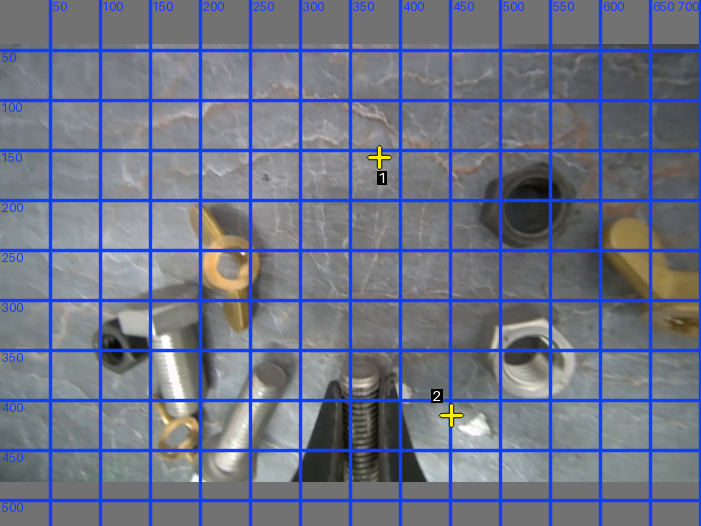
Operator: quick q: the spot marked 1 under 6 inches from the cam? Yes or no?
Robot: Yes.
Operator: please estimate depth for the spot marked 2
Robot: 3.8 inches.
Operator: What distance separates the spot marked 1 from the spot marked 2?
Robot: 3.7 inches.
